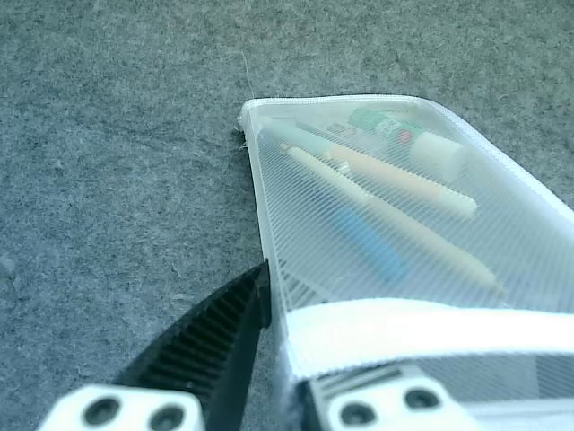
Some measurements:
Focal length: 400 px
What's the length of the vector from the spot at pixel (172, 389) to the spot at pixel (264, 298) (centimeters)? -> 4.5 centimeters.
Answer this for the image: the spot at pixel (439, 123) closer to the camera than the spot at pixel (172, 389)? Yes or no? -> No.
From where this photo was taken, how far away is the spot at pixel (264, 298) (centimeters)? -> 12.2 centimeters.
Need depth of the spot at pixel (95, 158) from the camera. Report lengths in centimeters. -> 26.0 centimeters.
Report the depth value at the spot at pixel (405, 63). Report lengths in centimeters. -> 27.2 centimeters.
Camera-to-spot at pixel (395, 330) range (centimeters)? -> 9.4 centimeters.
